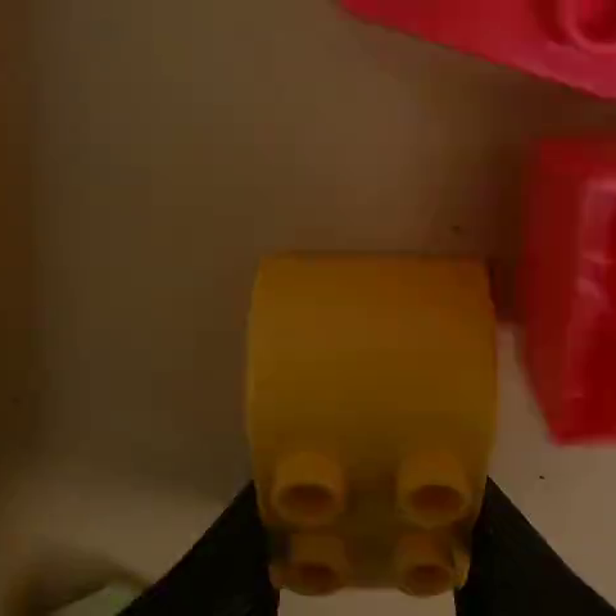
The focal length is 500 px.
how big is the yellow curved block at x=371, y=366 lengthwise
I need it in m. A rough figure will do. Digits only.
0.05
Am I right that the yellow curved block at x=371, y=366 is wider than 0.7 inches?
yep
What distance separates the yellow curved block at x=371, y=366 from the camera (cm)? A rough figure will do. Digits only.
6
